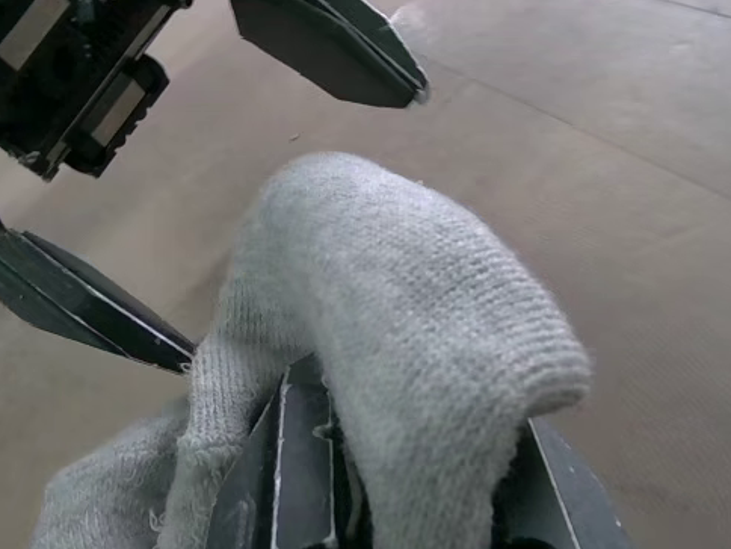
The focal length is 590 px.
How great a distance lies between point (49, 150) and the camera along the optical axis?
14.5cm

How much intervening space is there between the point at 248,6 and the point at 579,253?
87 mm

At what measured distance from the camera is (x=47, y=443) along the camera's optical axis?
158 mm

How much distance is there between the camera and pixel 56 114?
0.141 meters

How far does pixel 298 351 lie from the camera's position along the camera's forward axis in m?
0.096

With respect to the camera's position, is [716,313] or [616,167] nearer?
[716,313]

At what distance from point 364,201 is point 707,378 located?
0.063 m

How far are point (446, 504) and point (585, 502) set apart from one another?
0.054 ft

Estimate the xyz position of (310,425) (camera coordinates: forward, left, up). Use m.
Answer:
(0.068, 0.006, -0.018)

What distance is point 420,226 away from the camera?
68mm

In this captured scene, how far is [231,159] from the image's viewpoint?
0.190 m

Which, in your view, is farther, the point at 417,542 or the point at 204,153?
the point at 204,153

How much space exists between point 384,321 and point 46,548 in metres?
0.071

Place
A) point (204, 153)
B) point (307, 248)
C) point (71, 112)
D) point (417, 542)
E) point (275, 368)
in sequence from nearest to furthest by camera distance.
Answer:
point (417, 542) < point (307, 248) < point (275, 368) < point (71, 112) < point (204, 153)

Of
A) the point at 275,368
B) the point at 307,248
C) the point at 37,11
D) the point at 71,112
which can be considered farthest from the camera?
the point at 71,112

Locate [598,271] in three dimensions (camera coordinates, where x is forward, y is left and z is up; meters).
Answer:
(0.114, -0.044, 0.000)

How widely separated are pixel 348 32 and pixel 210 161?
0.089m

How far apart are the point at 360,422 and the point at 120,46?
0.121m

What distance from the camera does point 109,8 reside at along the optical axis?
0.138 meters

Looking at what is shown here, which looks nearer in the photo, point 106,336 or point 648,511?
point 648,511

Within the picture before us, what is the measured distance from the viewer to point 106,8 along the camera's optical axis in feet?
0.451

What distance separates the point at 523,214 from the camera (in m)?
0.129

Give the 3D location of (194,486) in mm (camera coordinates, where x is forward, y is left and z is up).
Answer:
(88, 26, -32)
